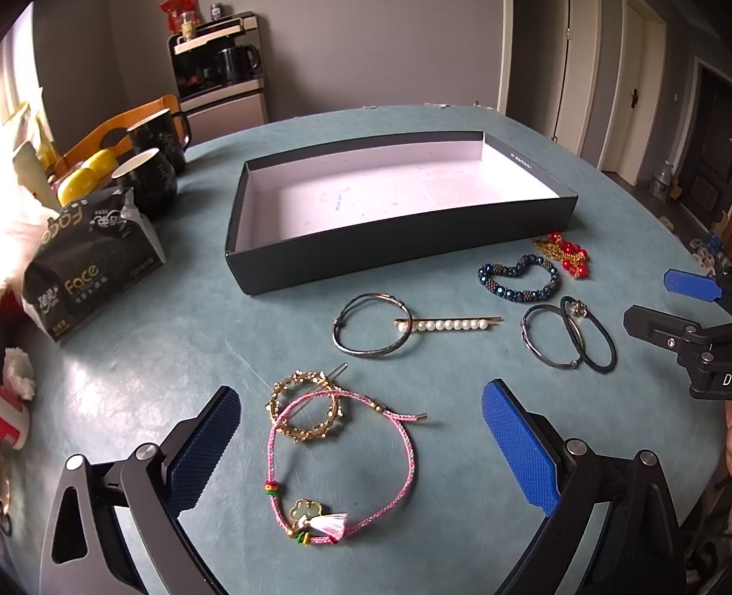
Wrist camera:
Do you think the spot at (x=559, y=171) or the spot at (x=188, y=288) is closer to the camera?
A: the spot at (x=559, y=171) B: the spot at (x=188, y=288)
Answer: B
Do you think the spot at (x=218, y=187) or the spot at (x=432, y=189) is closer to the camera?
A: the spot at (x=218, y=187) B: the spot at (x=432, y=189)
Answer: B
Do you think the spot at (x=375, y=315) or the spot at (x=445, y=373) is closer to the camera?
A: the spot at (x=375, y=315) B: the spot at (x=445, y=373)
Answer: B
Please give distance of the spot at (x=218, y=187) from the spot at (x=188, y=288).
A: 189 mm B: 517 mm C: 855 mm D: 312 mm
Answer: A
How far off is the spot at (x=365, y=199) from whoever took this picture?
A: 448 mm B: 174 mm C: 279 mm D: 108 mm
Answer: C
In the actual world, the spot at (x=365, y=199) is how far from the spot at (x=559, y=171)?
A: 976 mm B: 309 mm C: 174 mm D: 549 mm
Answer: B
Between the spot at (x=375, y=315) and the spot at (x=432, y=189), how far is it?
A: 328 mm B: 170 mm C: 88 mm
Answer: B
